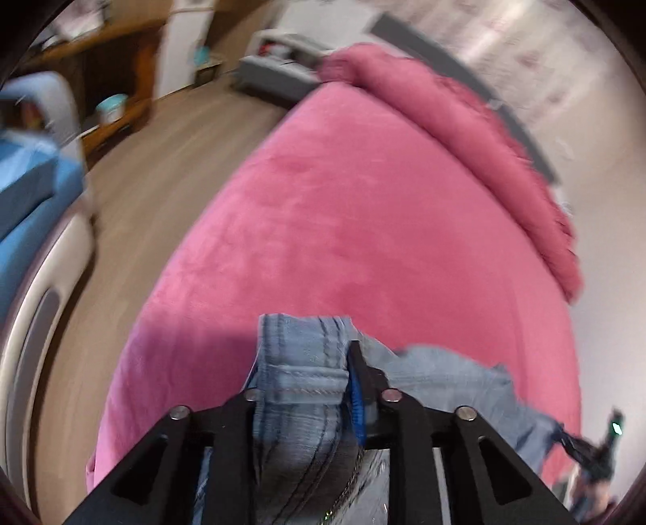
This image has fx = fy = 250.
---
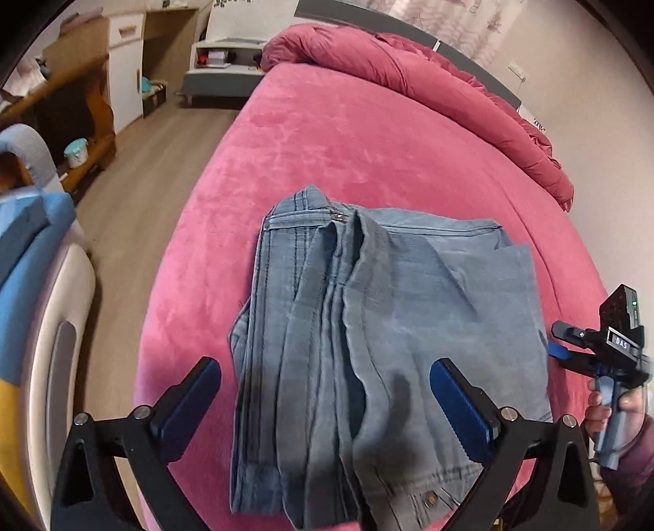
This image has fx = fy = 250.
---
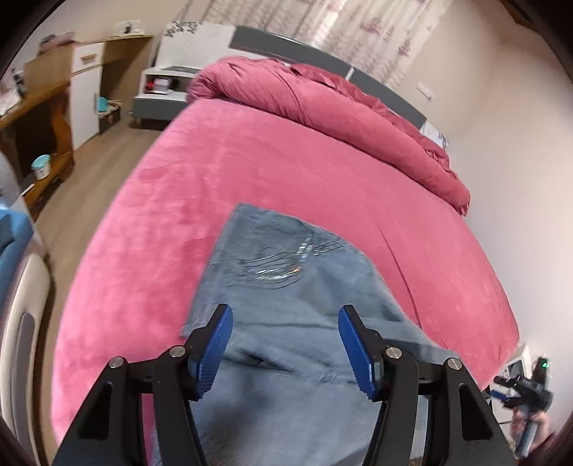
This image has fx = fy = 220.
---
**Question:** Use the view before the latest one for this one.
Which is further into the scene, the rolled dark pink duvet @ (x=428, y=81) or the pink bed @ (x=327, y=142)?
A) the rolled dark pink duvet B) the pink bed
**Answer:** A) the rolled dark pink duvet

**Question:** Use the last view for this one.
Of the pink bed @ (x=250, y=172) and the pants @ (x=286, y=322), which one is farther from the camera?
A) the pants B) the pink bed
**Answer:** B) the pink bed

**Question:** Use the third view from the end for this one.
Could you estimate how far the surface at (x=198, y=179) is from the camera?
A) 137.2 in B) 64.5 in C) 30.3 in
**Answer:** C) 30.3 in

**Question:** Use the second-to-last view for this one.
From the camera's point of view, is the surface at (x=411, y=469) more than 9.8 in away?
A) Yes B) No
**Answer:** B) No

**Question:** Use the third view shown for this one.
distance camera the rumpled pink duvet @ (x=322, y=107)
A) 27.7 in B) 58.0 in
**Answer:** A) 27.7 in

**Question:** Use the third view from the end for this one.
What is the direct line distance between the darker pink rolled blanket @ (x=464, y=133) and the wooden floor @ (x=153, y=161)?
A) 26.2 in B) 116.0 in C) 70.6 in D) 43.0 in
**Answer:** D) 43.0 in

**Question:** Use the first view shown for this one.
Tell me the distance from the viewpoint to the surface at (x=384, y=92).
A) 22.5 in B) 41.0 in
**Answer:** A) 22.5 in

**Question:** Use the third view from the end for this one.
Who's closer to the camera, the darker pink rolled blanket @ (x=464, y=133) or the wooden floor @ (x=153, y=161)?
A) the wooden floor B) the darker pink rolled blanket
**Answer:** B) the darker pink rolled blanket

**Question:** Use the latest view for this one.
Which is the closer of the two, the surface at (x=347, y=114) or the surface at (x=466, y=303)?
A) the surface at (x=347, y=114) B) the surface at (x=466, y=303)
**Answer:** B) the surface at (x=466, y=303)

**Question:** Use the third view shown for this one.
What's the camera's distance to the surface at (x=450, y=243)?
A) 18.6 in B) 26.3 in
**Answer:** B) 26.3 in

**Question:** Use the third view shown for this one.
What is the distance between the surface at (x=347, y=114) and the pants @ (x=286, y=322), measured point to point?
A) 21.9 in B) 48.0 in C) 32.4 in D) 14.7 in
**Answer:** C) 32.4 in

